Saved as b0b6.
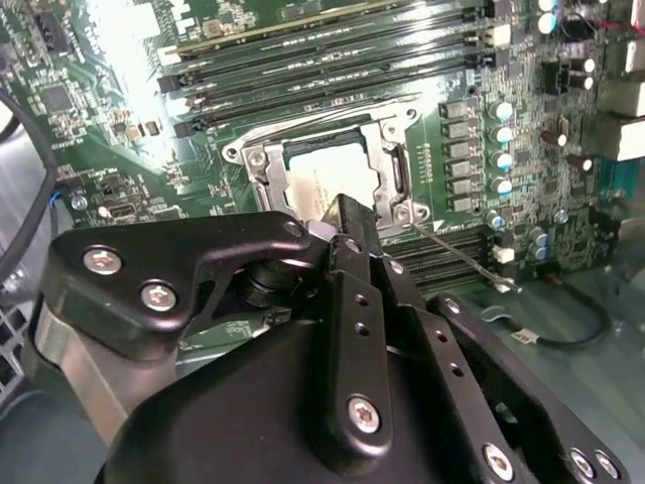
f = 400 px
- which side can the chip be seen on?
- left
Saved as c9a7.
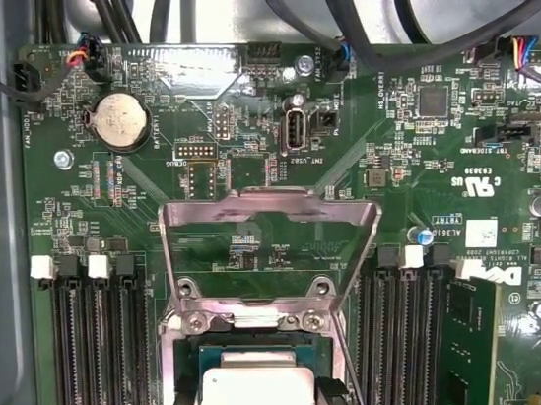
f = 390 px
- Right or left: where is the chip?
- right
